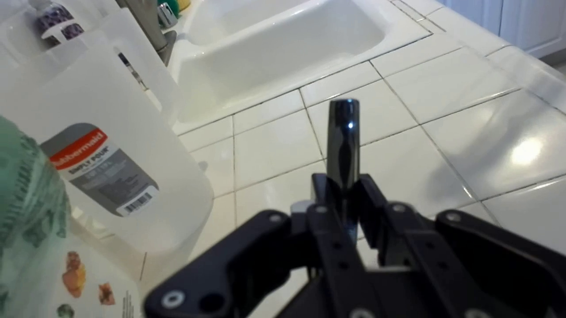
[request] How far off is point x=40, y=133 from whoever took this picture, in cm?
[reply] That's 23.0 centimetres.
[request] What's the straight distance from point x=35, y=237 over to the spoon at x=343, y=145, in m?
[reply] Roughly 0.165 metres in a straight line.
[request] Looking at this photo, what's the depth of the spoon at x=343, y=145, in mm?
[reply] Estimated at 160 millimetres.
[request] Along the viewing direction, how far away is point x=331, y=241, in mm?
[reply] That's 100 millimetres.
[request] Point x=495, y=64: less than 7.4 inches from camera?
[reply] No.
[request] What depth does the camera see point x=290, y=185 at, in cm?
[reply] Roughly 36.2 centimetres.
